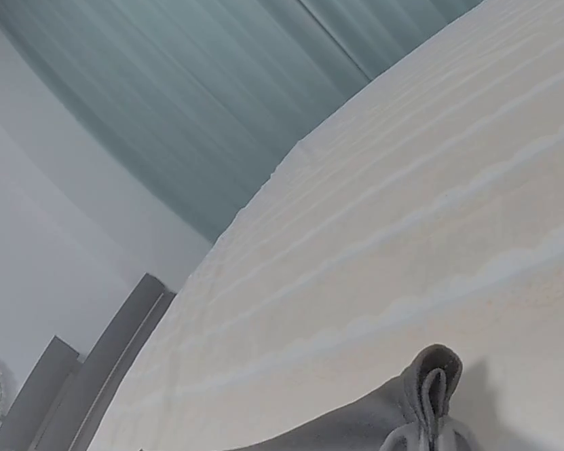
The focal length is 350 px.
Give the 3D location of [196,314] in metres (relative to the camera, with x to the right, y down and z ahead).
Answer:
(-0.135, 0.133, 0.553)

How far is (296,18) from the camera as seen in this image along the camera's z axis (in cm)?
143.4

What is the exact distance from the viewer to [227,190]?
223.4 centimetres

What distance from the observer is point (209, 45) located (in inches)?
66.31

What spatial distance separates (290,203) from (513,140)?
41.6 centimetres

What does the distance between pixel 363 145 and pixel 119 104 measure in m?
2.139

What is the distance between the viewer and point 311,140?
3.708 ft

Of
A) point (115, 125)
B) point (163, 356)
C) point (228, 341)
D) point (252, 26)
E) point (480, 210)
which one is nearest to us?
point (480, 210)

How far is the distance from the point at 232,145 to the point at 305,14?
81.4 cm

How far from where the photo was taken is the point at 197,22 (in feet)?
5.359

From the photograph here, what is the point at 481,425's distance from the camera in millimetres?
83

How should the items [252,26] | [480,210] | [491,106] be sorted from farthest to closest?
[252,26], [491,106], [480,210]

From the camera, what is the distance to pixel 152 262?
7.688 ft

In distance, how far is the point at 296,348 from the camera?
0.715ft

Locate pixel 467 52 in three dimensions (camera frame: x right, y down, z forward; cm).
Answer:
(25.4, -26.5, 44.1)

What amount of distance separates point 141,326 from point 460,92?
2.173 metres

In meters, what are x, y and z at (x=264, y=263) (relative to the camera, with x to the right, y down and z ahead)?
(-0.022, 0.044, 0.429)

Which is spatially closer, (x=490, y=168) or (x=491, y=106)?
(x=490, y=168)

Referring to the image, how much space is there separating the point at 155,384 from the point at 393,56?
1419 millimetres

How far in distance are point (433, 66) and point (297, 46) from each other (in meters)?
1.113

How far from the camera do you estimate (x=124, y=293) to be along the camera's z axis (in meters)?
2.342

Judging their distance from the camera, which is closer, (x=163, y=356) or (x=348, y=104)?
(x=163, y=356)
